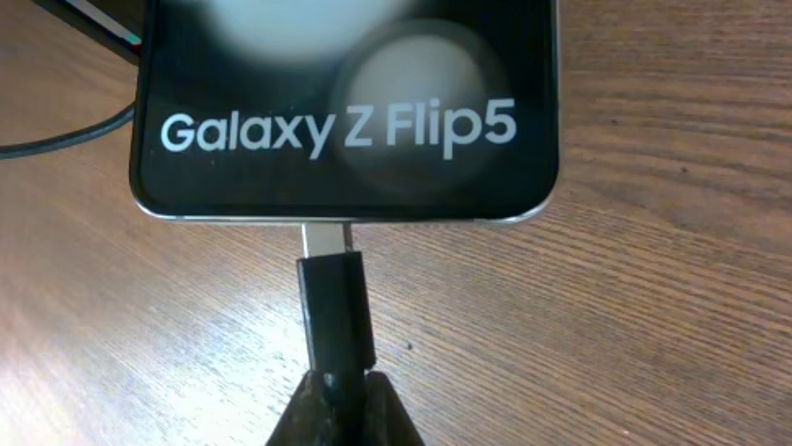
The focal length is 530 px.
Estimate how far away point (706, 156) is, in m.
0.148
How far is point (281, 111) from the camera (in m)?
0.087
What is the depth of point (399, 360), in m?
0.210
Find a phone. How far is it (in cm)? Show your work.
Location: (348, 102)
Edges: (141, 65), (557, 65)
Apparent size = 557 - 141 = 416 px
Physical size ≈ 7.0 cm
Depth = focal length × physical size / apparent size = 530 × 7.0 / 416 = 8.9 cm
